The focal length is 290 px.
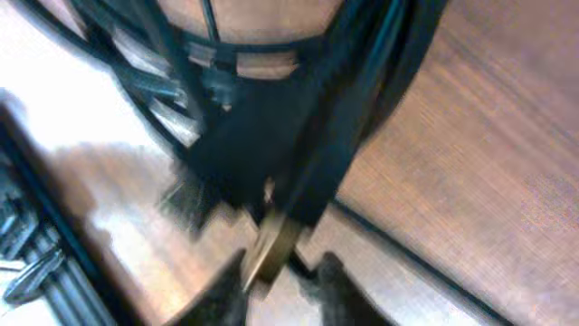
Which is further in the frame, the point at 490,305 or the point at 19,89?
the point at 19,89

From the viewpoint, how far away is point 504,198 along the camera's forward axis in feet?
0.60

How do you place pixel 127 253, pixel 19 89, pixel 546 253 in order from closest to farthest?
pixel 546 253 → pixel 127 253 → pixel 19 89

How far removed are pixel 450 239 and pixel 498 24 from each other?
141 mm

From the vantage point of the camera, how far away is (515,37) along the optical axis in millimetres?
182

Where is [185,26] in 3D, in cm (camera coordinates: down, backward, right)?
(-12.2, -26.3, -9.2)

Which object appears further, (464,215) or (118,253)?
(118,253)

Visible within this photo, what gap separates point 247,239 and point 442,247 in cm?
14.4

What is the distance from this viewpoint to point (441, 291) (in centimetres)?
19.4

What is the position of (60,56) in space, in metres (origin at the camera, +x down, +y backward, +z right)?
(-0.115, -0.317, -0.248)

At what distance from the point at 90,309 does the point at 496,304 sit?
13.16 inches

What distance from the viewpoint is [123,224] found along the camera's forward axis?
286mm

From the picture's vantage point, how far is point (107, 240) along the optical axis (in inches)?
11.53

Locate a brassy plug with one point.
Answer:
[267, 249]

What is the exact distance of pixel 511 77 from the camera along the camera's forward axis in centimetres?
18.2

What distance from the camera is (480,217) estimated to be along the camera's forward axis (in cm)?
18.7

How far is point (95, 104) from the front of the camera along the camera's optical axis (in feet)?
0.98
